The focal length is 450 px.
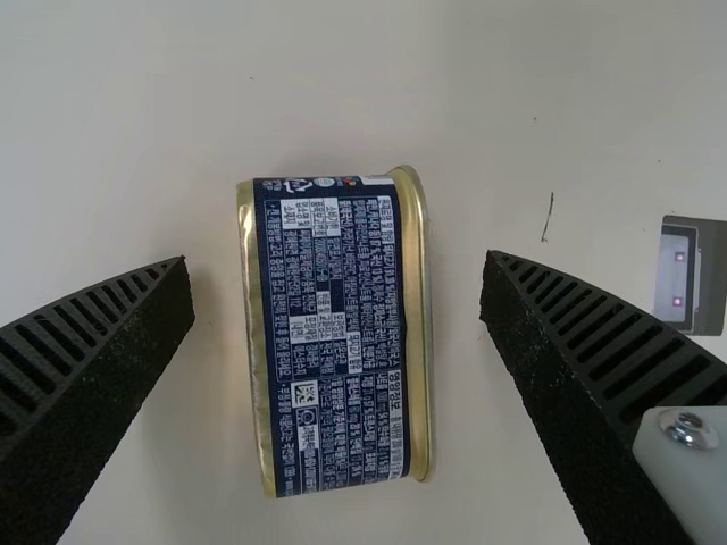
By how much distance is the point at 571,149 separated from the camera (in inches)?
8.17

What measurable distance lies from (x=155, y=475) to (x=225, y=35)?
0.167 metres

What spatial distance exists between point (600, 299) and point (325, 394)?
0.239 feet

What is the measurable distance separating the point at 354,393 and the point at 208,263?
79 millimetres

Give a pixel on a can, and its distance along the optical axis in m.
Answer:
[328,328], 0.121 m

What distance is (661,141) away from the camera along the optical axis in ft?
0.730

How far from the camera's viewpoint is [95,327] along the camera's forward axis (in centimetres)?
8.9

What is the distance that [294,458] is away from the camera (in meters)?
0.123

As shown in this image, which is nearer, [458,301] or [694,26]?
[458,301]

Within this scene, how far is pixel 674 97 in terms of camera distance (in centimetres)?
22.2

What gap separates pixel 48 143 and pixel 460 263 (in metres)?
0.162

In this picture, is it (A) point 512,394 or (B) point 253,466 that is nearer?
(B) point 253,466

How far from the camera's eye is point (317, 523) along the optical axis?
0.611 feet

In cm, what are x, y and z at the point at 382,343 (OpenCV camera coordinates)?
(0.5, 2.0, 12.5)

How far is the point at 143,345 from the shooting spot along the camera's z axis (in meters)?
0.100

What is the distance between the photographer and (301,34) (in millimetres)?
170

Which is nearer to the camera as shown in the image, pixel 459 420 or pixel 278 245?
pixel 278 245

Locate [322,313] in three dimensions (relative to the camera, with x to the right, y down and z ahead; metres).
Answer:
(-0.011, 0.011, 0.120)
